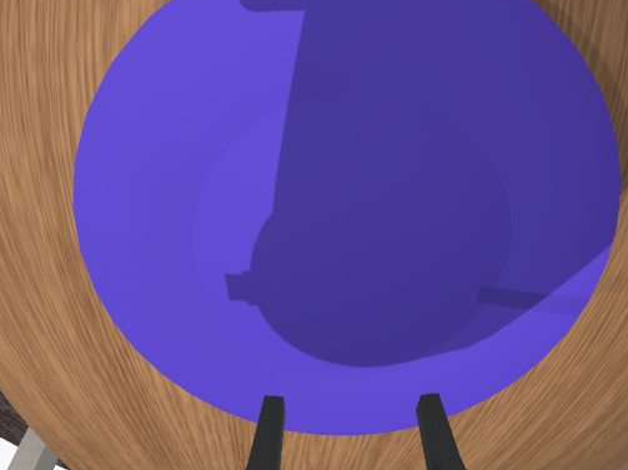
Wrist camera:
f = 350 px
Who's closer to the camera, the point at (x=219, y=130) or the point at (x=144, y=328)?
The point at (x=219, y=130) is nearer.
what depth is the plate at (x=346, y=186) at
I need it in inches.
Around 5.4 inches.
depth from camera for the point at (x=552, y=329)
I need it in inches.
Roughly 6.3 inches.
